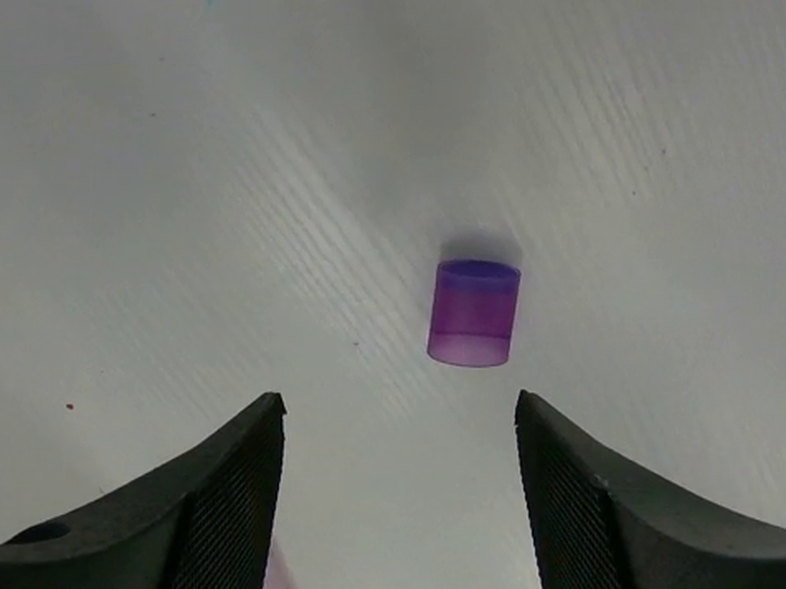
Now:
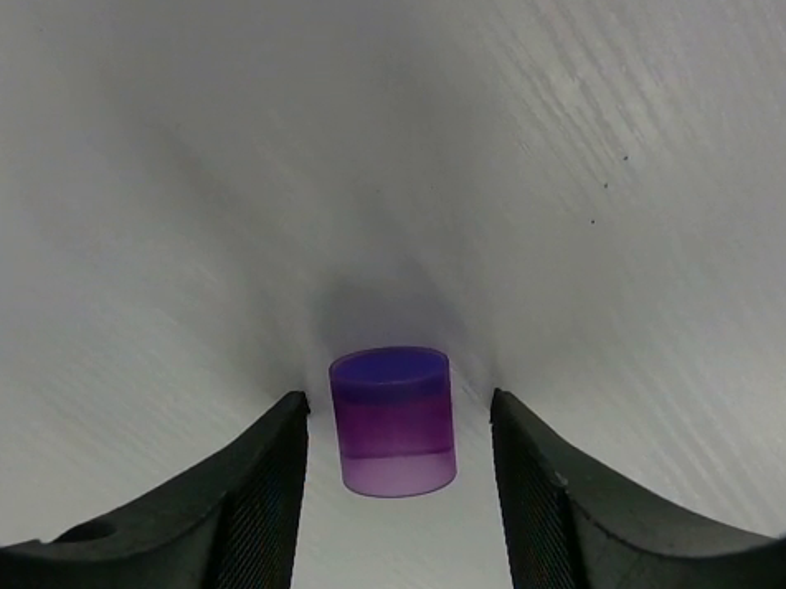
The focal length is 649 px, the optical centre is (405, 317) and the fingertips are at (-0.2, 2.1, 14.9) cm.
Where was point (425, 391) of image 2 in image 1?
[502, 290]
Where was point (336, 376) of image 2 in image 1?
[441, 271]
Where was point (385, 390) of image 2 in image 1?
[479, 282]
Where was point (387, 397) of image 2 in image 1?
[479, 287]
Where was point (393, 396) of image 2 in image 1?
[480, 290]
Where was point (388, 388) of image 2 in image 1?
[481, 282]
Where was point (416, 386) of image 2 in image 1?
[497, 286]
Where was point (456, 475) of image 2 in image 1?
[508, 360]
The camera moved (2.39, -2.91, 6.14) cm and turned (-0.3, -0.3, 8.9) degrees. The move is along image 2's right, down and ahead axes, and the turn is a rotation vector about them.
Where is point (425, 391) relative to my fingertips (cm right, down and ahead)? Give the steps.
Match in image 1: (502, 290)
Lens distortion: small
Corrected for the turn = (502, 290) rotated by (0.3, 0.3, -8.9) degrees = (500, 272)
Parallax in y = 272 - 391 = -119 px
Pixels from centre = 272 - 317 = -45 px
Depth = (focal length * move down - pixels from centre * move ahead) / parallax = (649 * (-2.91) - (-45) * 6.14) / (-119) = (-1888.59 - (-276.3)) / (-119) = -1612.29 / (-119) = 13.5 cm
Right of the camera = (x - centre x) * depth / focal length = (425 - 405) * 13.5 / 649 = 0.4 cm
Down from the camera = (y - centre y) * depth / focal length = (391 - 317) * 13.5 / 649 = 1.5 cm
From the fingertips = (right, down, depth) - fingertips = (0.4, 1.5, 13.5) - (-0.2, 2.1, 14.9) = (0.6, -0.6, -1.4) cm
Between the fingers? maybe
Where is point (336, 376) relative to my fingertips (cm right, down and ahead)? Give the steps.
Match in image 1: (441, 271)
Lens distortion: small
Corrected for the turn = (441, 271) rotated by (0.3, 0.3, -8.9) degrees = (437, 262)
Parallax in y = 262 - 376 = -114 px
Pixels from centre = 262 - 317 = -55 px
Depth = (focal length * move down - pixels from centre * move ahead) / parallax = (649 * (-2.91) - (-55) * 6.14) / (-114) = (-1888.59 - (-337.7)) / (-114) = -1550.89 / (-114) = 13.6 cm
Right of the camera = (x - centre x) * depth / focal length = (336 - 405) * 13.6 / 649 = -1.4 cm
Down from the camera = (y - centre y) * depth / focal length = (376 - 317) * 13.6 / 649 = 1.2 cm
From the fingertips = (right, down, depth) - fingertips = (-1.4, 1.2, 13.6) - (-0.2, 2.1, 14.9) = (-1.2, -0.9, -1.3) cm
Between the fingers? maybe
